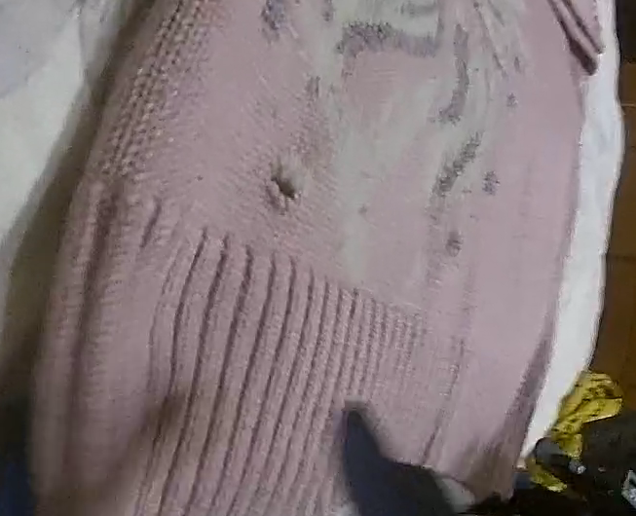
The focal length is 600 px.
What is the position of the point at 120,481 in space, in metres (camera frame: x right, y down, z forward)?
(-0.034, 0.041, 0.098)

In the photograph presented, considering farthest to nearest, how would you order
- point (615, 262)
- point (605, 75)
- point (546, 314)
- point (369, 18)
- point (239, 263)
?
point (615, 262) → point (605, 75) → point (546, 314) → point (369, 18) → point (239, 263)

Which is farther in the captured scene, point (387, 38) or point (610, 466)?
point (610, 466)

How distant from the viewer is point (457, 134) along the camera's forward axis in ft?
0.802

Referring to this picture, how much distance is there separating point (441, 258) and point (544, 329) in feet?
0.754

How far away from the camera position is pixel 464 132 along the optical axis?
0.251 metres

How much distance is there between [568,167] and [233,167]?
0.398m

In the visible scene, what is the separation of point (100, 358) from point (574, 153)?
0.463 meters

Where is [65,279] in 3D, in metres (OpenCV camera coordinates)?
(-0.038, 0.003, 0.086)

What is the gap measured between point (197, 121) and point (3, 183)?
1.49 inches

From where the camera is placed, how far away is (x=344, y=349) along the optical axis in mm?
170

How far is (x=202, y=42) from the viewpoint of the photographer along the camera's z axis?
0.099 metres

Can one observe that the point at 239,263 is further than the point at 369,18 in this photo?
No

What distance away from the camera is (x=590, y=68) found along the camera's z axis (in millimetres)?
505

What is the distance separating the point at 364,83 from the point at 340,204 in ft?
0.119

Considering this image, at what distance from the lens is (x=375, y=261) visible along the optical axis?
0.607 ft

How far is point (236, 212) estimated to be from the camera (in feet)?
0.388

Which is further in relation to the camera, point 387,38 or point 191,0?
point 387,38

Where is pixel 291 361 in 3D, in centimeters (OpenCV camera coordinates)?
(-0.6, 2.5, 14.5)

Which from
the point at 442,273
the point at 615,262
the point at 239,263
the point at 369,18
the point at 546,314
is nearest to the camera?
the point at 239,263

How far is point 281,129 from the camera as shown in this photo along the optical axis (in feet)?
0.427

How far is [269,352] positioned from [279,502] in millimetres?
46

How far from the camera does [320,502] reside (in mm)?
172
